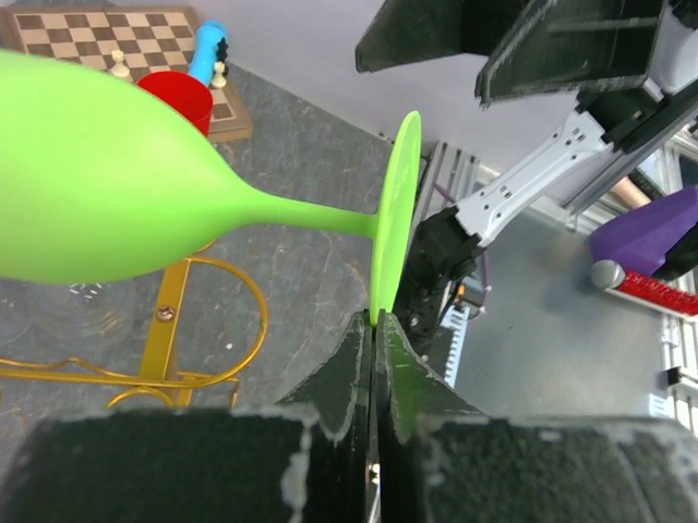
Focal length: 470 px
<question>Estimate the depth separation of the point at 179,47 relative to the point at 93,177. Tell me briefly.</question>
<answer>Close to 65.0 cm.</answer>
<question>What distance separates the bowl @ 53,185 from the camera? Tell me briefly.</question>
<answer>Somewhere near 14.2 cm.</answer>
<question>Please compute the straight-line distance between the bowl @ 53,185 and the point at 272,351. Tell me briefly.</question>
<answer>Somewhere around 48.7 cm.</answer>
